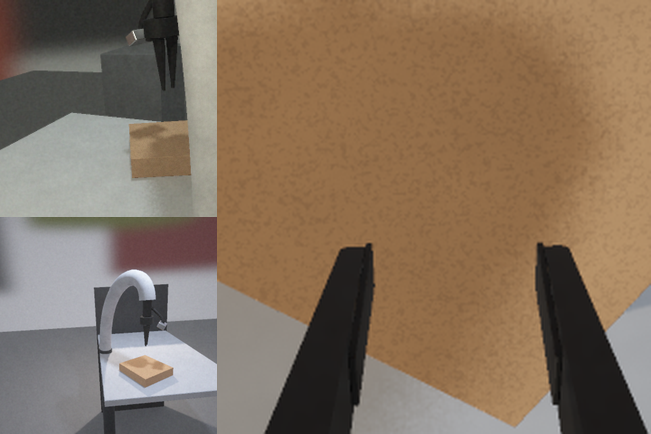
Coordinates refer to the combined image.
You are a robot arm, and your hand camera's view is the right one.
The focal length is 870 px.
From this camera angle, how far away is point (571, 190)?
234 mm

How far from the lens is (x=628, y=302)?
25.4cm

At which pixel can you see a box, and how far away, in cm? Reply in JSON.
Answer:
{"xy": [447, 35], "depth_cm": 21.0}

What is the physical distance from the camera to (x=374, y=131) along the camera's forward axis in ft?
0.734

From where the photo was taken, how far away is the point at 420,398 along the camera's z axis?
328 millimetres

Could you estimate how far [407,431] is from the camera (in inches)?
13.25
